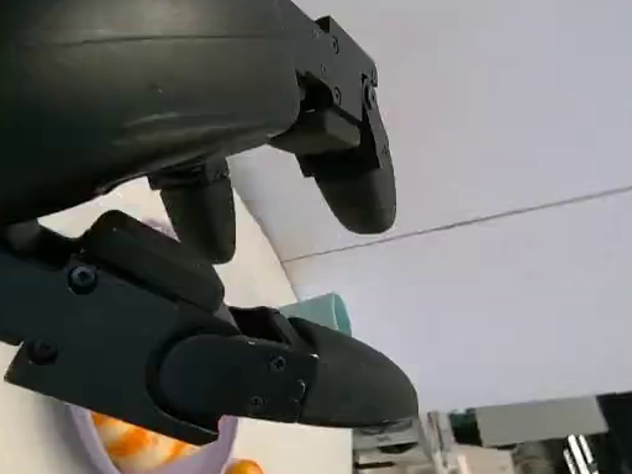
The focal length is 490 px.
the spot at pixel [215, 459] camera distance (millimetres): 371
depth offset the spot at pixel [333, 282] relative to the spot at pixel [91, 424] (millimetres): 458
measured distance the spot at pixel [333, 282] to the spot at pixel [564, 64] (millimetres): 390
which farther the spot at pixel [558, 36] or the spot at pixel [258, 153]: spot at pixel [258, 153]
viewer distance to the spot at pixel [527, 77] (millimetres): 500
